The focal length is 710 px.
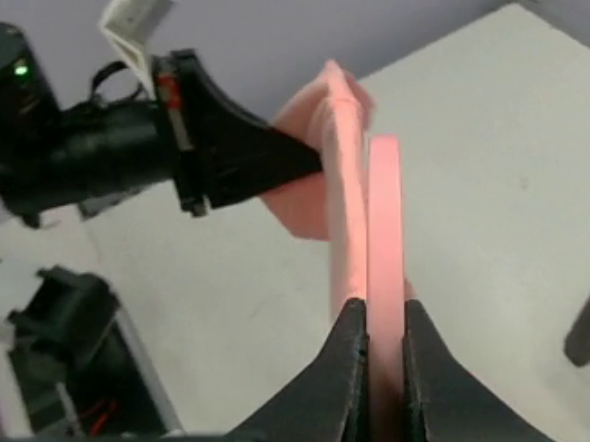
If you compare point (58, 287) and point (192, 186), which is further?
point (58, 287)

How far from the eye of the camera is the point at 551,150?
32.97 inches

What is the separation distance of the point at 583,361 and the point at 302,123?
31.9 cm

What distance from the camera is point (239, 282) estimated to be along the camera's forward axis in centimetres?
81.4

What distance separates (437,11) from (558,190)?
0.401 meters

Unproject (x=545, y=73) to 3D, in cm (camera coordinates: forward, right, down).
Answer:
(93.1, 34.2, -20.3)

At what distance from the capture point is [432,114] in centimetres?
92.6

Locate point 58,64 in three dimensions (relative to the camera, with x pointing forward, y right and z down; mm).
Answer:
(850, -266, -180)

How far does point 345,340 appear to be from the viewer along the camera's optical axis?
0.399ft

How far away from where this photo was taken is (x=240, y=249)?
0.845 m

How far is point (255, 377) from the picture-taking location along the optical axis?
0.728 m

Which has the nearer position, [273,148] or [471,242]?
[273,148]

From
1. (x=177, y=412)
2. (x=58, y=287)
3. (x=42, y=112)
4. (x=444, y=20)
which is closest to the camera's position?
(x=42, y=112)

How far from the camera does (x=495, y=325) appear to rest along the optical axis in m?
0.700

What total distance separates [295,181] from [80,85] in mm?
476

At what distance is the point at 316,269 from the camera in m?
0.799

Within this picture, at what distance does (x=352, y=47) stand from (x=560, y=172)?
14.60 inches

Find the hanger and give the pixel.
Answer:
[385, 226]
